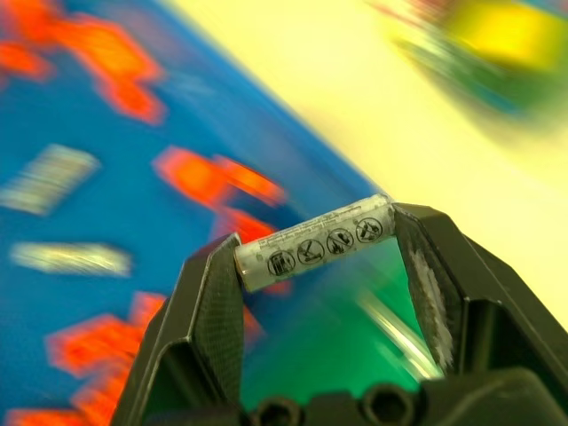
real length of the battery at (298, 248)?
4.8 centimeters.
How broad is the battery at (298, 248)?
1.3 centimeters.
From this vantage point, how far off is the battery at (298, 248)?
10.0 centimeters.
